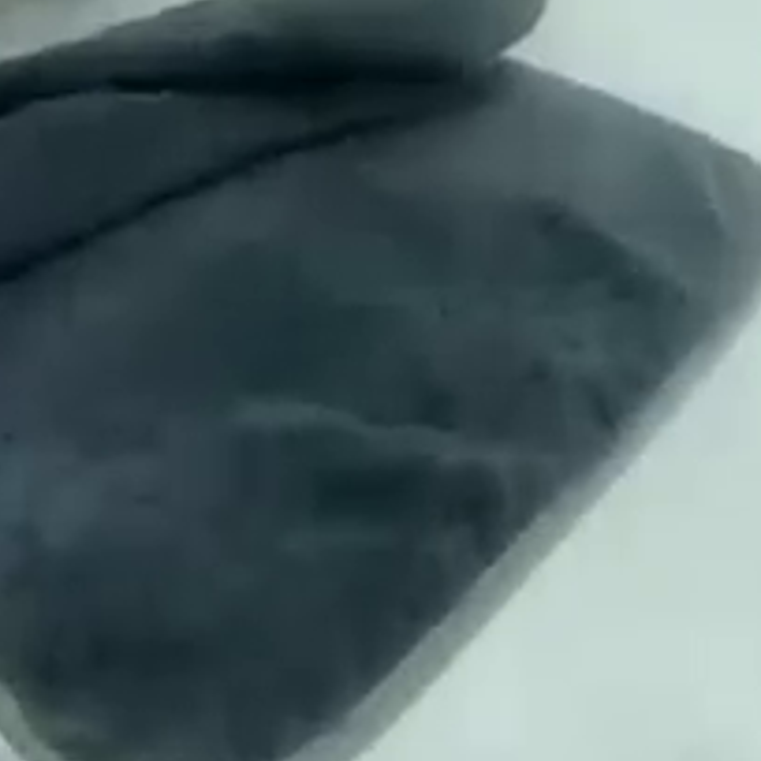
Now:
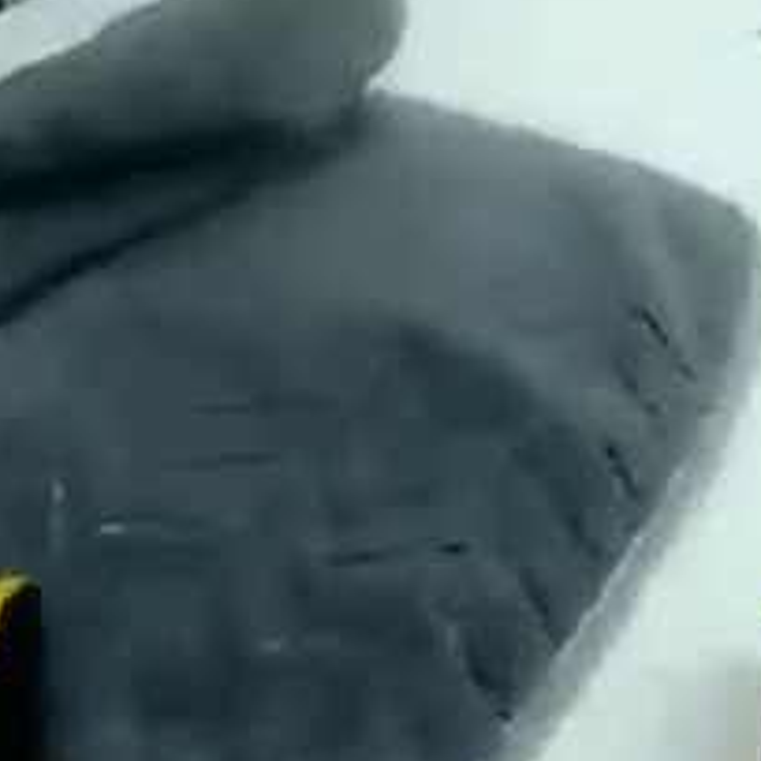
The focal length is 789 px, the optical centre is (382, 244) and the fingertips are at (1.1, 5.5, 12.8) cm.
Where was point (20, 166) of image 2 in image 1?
[267, 58]
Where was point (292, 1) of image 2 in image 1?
out of view
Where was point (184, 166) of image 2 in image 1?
[378, 83]
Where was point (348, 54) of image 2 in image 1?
[511, 17]
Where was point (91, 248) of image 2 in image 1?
[305, 134]
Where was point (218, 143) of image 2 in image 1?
[407, 69]
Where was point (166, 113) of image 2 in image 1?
[376, 42]
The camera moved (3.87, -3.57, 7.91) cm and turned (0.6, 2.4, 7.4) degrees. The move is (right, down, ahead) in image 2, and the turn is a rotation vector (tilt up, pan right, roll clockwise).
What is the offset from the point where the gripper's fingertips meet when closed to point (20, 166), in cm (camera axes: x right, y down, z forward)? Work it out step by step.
Match in image 1: (267, 58)
Lens distortion: too large to triangulate
Depth by eye ≈ 20.8 cm
Right of the camera ≈ -10.4 cm
Down from the camera ≈ -2.3 cm
Offset = (right, down, depth) - fingertips = (-10.4, -2.3, 20.8) - (1.1, 5.5, 12.8) = (-11.5, -7.8, 8.0) cm
Between the fingers? no
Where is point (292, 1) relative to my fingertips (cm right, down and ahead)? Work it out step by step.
Match in image 1: out of view, so can't triangulate
Depth by eye ≈ 22.6 cm
Right of the camera ≈ -2.7 cm
Down from the camera ≈ -7.2 cm
Offset = (right, down, depth) - fingertips = (-2.7, -7.2, 22.6) - (1.1, 5.5, 12.8) = (-3.8, -12.7, 9.8) cm
Between the fingers? no
